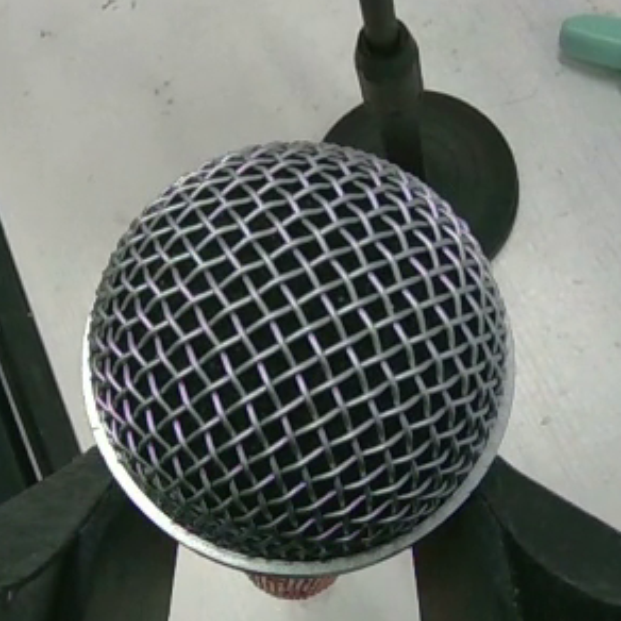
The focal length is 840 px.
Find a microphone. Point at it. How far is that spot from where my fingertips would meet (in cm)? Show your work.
Where the fingertips would meet: pixel (296, 421), depth ≈ 14.9 cm
Microphone: pixel (300, 371), depth ≈ 8.8 cm
Ahead = object depth - fingertip depth = 8.8 - 14.9 = -6.1 cm
Right of the fingertips ≈ 0.2 cm
Down from the fingertips ≈ -1.3 cm
Total distance = sqrt(ahead^2 + right^2 + down^2) = sqrt((-6.1)^2 + 0.2^2 + (-1.3)^2) = 6.2 cm
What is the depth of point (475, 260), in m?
0.102
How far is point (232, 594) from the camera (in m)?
0.411
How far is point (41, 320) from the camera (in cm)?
46.4
